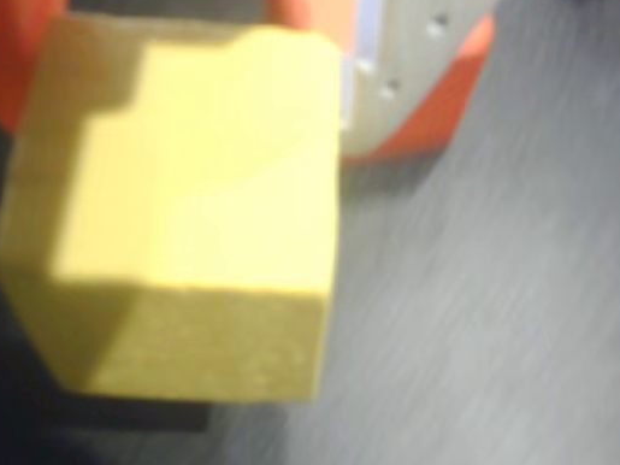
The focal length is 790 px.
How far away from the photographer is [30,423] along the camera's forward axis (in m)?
0.128

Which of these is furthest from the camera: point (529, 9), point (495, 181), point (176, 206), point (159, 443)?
point (529, 9)

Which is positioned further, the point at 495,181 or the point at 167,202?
the point at 495,181

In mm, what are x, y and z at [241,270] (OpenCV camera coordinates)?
(-6, 3, 72)

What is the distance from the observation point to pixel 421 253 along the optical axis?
146mm

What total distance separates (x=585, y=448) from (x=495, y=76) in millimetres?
78

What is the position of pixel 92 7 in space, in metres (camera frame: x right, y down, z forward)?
(-0.047, -0.048, 0.167)

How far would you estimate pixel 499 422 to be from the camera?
0.436 feet

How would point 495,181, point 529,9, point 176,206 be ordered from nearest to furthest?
point 176,206 < point 495,181 < point 529,9

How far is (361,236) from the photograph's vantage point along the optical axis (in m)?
0.146

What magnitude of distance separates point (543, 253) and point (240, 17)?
80mm

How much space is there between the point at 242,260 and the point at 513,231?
0.291 ft

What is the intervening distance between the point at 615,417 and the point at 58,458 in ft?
0.312

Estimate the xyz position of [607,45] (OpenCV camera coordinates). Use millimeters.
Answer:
(66, -42, 170)

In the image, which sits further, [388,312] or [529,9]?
[529,9]

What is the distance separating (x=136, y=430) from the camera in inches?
5.07

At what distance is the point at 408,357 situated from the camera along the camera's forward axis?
13.7 cm

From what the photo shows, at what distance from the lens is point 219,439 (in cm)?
12.9

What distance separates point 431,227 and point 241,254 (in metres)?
0.081

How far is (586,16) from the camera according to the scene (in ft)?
0.569

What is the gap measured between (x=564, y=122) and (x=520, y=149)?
1.2 centimetres

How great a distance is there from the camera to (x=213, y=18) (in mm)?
167
